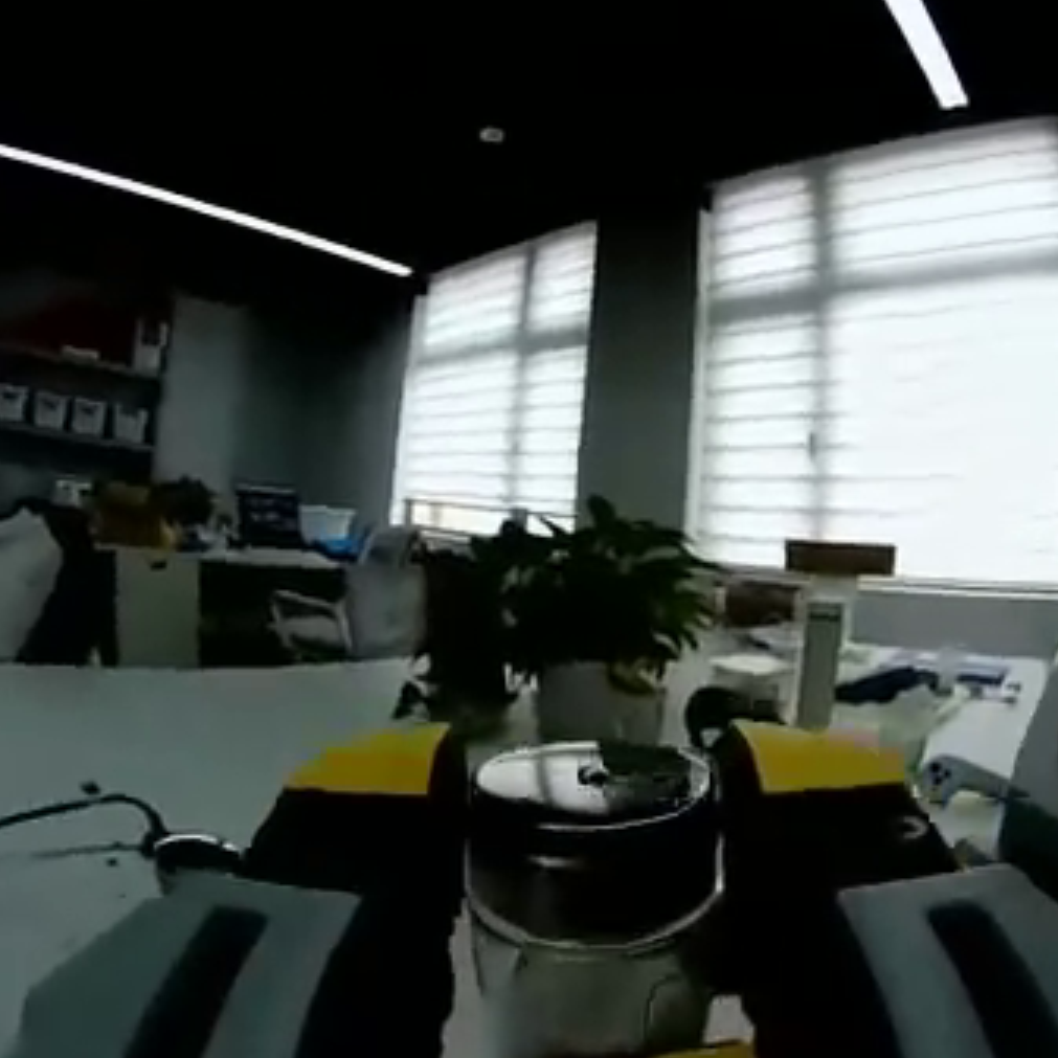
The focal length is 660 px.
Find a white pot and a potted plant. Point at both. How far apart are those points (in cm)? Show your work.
White pot: pixel (582, 704), depth: about 89.7 cm
Potted plant: pixel (610, 594), depth: about 92.5 cm
Gap across the image: about 16.5 cm
Depth gap = 92.5 - 89.7 = 2.8 cm
Total distance = sqrt(gap across the image^2 + depth gap^2) = sqrt(16.5^2 + 2.8^2) = 16.7 cm
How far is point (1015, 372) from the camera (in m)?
1.931
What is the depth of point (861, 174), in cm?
241.1
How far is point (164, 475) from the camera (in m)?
4.101
